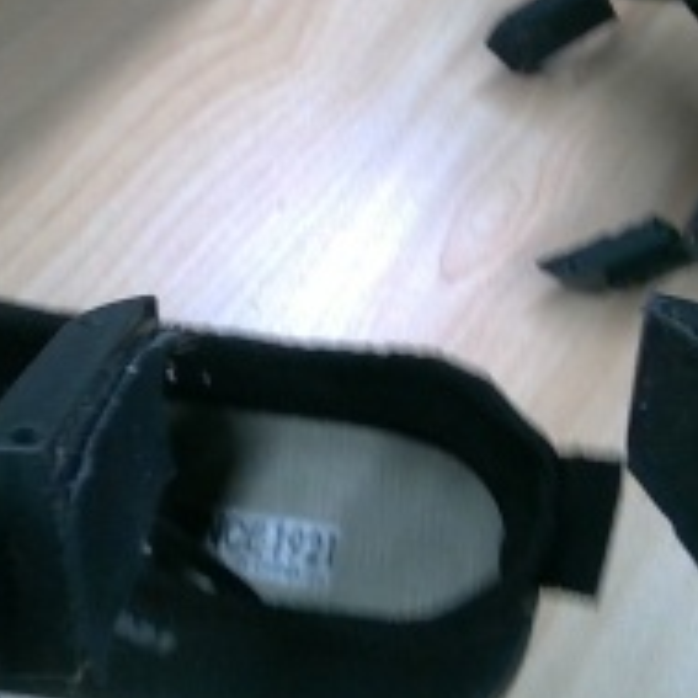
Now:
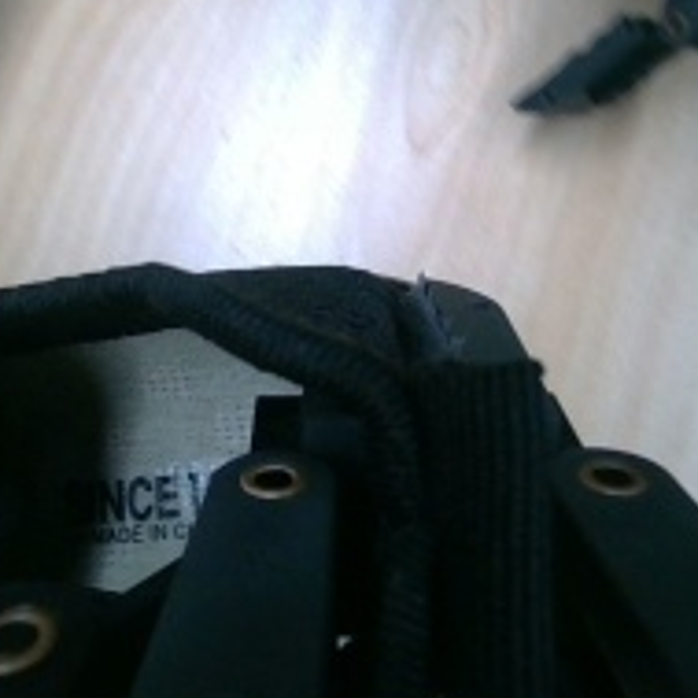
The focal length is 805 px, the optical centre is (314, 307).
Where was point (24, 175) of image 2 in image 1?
[93, 177]
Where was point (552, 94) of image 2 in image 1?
[575, 264]
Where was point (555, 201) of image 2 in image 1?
[552, 361]
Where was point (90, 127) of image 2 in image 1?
[167, 159]
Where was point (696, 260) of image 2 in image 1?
hidden
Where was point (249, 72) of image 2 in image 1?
[321, 162]
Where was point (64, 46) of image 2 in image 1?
[171, 87]
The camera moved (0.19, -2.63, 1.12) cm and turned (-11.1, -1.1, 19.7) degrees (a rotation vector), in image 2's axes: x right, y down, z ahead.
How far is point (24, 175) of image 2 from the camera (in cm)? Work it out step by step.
Same point in image 1: (93, 177)
Lens distortion: small
With the camera's turn undone = (93, 177) rotated by (11.1, 1.1, -19.7) degrees = (41, 99)
Shift in y = 99 - 175 = -76 px
Pixels from centre = 99 - 307 = -208 px
Depth = (focal length · move down - pixels from centre · move ahead) / shift = (805 · (-2.63) - (-208) · 1.12) / (-76) = (-2117.15 - (-232.96)) / (-76) = -1884.19 / (-76) = 24.8 cm
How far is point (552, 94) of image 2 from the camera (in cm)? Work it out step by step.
Same point in image 1: (575, 264)
Lens distortion: small
With the camera's turn undone = (575, 264) rotated by (11.1, 1.1, -19.7) degrees = (544, 12)
Shift in y = 12 - 94 = -82 px
Pixels from centre = 12 - 307 = -295 px
Depth = (focal length · move down - pixels from centre · move ahead) / shift = (805 · (-2.63) - (-295) · 1.12) / (-82) = (-2117.15 - (-330.4)) / (-82) = -1786.75 / (-82) = 21.8 cm
